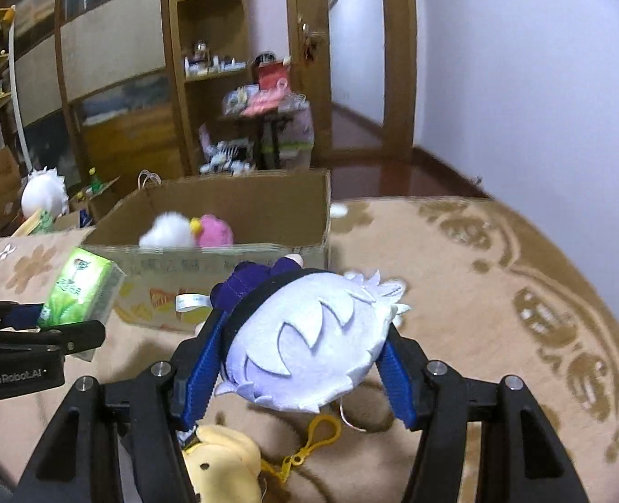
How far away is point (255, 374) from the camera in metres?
0.09

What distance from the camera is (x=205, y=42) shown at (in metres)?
1.09

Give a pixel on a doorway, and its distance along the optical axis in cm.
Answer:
(354,33), 145.7 cm

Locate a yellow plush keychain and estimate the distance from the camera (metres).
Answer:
(228, 467), 0.130 metres

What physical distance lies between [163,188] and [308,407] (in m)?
0.33

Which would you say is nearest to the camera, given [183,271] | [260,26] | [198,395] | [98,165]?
[198,395]

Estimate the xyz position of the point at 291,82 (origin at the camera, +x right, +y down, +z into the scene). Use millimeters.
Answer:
(-108, -1099, 1587)

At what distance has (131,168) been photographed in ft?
4.15

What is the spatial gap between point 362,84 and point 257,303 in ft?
6.65

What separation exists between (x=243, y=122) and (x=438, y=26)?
4.761 feet

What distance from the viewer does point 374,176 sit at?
174.9cm

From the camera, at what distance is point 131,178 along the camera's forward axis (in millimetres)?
1291

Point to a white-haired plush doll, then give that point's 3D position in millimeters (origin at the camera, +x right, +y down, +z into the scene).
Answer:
(314,336), at (2, 26, 85)

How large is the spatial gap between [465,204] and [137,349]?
21.21 inches

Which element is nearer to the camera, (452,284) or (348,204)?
(452,284)

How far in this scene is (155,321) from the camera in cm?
25.6

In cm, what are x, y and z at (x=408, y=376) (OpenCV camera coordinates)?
(2.9, 3.7, 7.3)

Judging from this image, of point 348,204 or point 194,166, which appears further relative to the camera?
point 194,166

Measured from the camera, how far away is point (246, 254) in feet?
0.62

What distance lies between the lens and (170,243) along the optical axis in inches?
9.19

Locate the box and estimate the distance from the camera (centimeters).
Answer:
[255, 209], 32.6 centimeters
